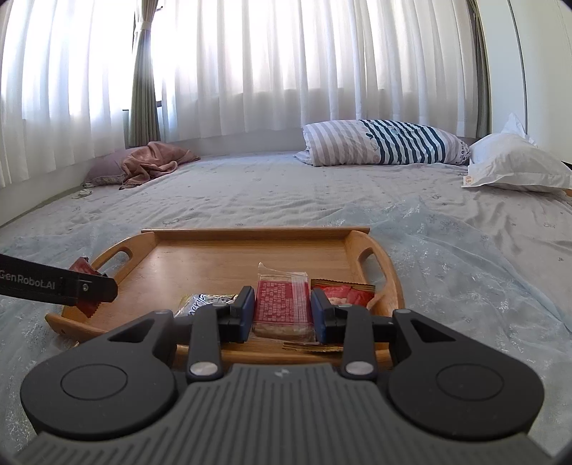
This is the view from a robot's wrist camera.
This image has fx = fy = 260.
Question: Distance from pixel x=440, y=125 to pixel x=320, y=155 in mm?
Answer: 1021mm

Question: Distance from pixel x=351, y=297 to pixel x=420, y=117 in mm?
Answer: 1690mm

Question: Distance from pixel x=383, y=278 to pixel x=165, y=255 in mm?
Answer: 302mm

Question: What's the camera's distance to pixel x=320, y=155 in mm?
Answer: 1122mm

Question: Would you say pixel x=351, y=297 lies more than 500mm from where the camera is? Reply YES or NO.
Answer: NO

Question: Depth estimate for pixel x=420, y=117, please. [mm]
Answer: 1461mm

Question: Pixel x=103, y=164 farther than pixel x=165, y=255 by in mm?
Answer: 770mm

Question: What is the depth value of pixel x=383, y=278 in mm?
Answer: 287mm

